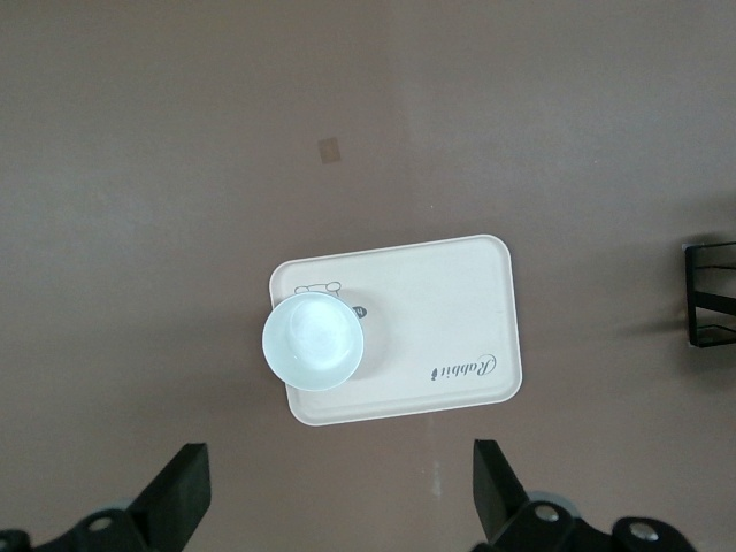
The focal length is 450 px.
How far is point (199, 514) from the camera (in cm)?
13.9
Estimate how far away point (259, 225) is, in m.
0.566
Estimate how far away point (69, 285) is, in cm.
57.9
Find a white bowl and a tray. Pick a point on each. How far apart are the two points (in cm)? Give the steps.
White bowl: pixel (313, 332), depth ≈ 56.3 cm
Tray: pixel (435, 305), depth ≈ 57.4 cm
Offset across the image ≈ 15.9 cm
Depth offset = 57.4 − 56.3 = 1.1 cm
Total distance = √(offset across the image² + depth offset²) = √(15.9² + 1.1²) = 15.9 cm
